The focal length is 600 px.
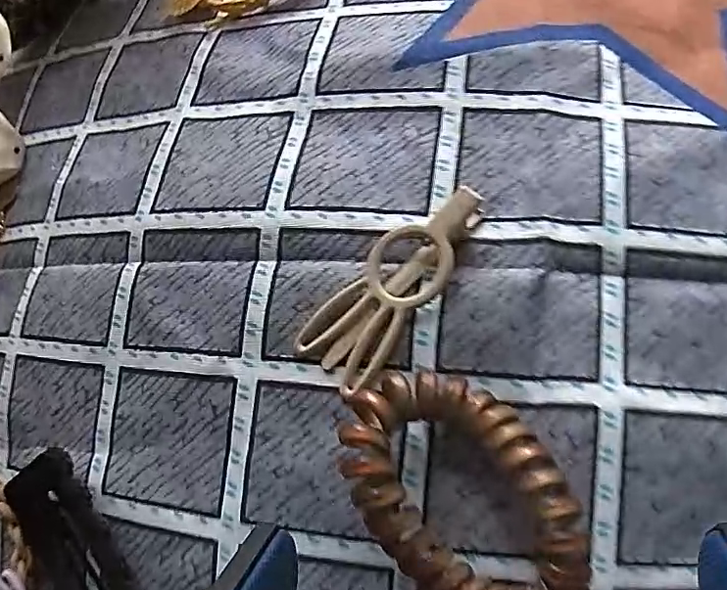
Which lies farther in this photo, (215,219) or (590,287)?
(215,219)

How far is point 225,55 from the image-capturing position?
0.187 m

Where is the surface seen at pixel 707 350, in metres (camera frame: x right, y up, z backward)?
(0.077, -0.011, -0.120)

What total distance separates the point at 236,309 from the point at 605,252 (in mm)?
92

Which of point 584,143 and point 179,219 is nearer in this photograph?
point 584,143

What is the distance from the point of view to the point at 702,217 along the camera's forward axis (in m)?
0.130

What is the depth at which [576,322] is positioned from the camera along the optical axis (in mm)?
130

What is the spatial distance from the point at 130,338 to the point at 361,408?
7.5 centimetres

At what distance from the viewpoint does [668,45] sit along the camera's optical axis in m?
0.152

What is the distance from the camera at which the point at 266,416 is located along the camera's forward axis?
0.462ft

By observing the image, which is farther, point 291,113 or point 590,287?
point 291,113

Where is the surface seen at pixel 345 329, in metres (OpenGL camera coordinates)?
(-0.004, -0.008, -0.141)

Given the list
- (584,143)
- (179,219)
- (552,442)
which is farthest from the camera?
(179,219)

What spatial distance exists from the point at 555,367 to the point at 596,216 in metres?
0.039

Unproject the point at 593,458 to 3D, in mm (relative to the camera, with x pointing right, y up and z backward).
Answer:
(49, -35, -118)

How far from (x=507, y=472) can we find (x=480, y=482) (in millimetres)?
13

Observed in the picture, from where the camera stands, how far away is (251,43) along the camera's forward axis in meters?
0.188

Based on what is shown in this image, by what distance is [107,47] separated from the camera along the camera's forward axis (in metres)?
0.209

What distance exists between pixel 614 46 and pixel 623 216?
0.194 feet

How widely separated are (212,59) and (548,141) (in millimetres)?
114

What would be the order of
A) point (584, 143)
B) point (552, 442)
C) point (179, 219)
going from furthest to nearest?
point (179, 219)
point (584, 143)
point (552, 442)

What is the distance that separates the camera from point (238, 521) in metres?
0.133

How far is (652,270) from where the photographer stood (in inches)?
5.11
